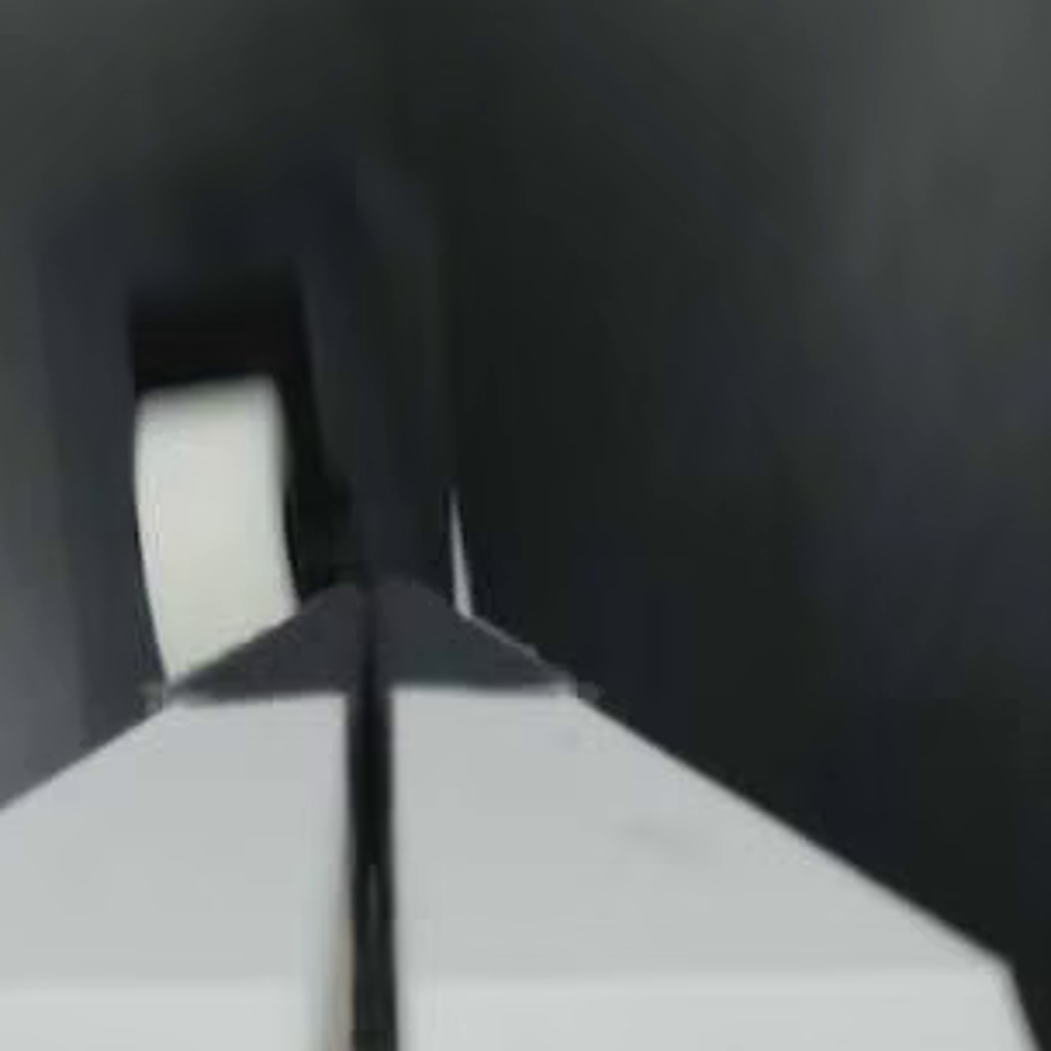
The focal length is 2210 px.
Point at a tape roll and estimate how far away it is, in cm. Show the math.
Position in the image: (212, 437)
Edge pixels: (138, 535), (280, 523)
Span in pixels = sqrt((280 - 138)^2 + (535 - 523)^2) = 143 px
Actual span ≈ 2.0 cm
Depth = focal length * actual span / span in pixels = 2210 * 2.0 / 143 = 30.9 cm
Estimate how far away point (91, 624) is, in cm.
32.8
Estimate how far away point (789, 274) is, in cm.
36.9
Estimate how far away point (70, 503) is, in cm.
33.0
